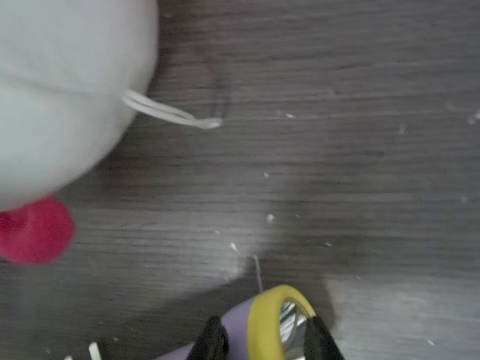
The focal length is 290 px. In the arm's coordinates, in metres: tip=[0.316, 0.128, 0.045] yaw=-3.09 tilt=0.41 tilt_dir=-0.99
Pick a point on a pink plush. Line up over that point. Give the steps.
Pink plush: at (30, 234)
Where the gripper would land: (273, 330)
Gap right in the image ≈ -0.084 m
Gap up in the image ≈ 0.026 m
Image right, in the arm's axes = (cos(yaw), sin(yaw)) = (cos(-3.09), sin(-3.09)) = (-0.999, -0.052)
Image up, in the arm's axes = (-sin(yaw), cos(yaw)) = (0.052, -0.999)
Move = gap right * image right + gap up * image up = -0.084 * (-0.999, -0.052) + 0.026 * (0.052, -0.999) = (0.085, -0.022) m
New position = tip + move = (0.316, 0.128) + (0.085, -0.022) = (0.401, 0.106) m
Distance to move = sqrt(0.085^2 + (-0.022)^2) = 0.088 m
Lined up before the move (within 0.02 m)? 0.088 >= 0.02, so no
